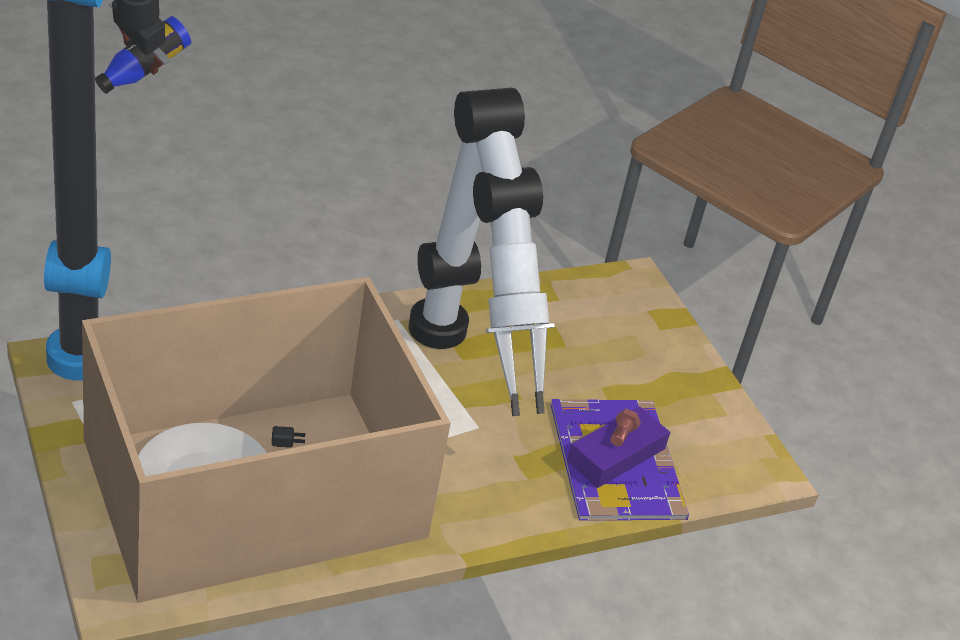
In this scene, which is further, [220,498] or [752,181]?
[752,181]

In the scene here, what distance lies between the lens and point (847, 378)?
3654 mm

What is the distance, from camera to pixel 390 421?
2.20 metres

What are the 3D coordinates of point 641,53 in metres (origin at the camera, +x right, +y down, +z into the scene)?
(0.475, -0.784, 4.651)

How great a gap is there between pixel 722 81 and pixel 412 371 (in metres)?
2.74

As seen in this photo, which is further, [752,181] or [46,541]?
[752,181]

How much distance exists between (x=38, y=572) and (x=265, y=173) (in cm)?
135.1

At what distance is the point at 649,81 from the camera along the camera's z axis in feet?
14.88

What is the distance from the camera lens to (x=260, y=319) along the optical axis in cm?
217.0

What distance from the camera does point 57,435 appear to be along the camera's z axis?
219.6cm

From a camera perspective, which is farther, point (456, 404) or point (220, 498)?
point (456, 404)

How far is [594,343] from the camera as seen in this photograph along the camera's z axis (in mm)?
2522

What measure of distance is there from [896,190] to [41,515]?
2.47 metres

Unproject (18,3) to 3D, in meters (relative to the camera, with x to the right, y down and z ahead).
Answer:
(-1.268, -0.870, 4.342)

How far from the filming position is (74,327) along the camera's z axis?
7.342 ft

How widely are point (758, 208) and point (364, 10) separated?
67.67 inches

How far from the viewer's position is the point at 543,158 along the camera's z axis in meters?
4.15
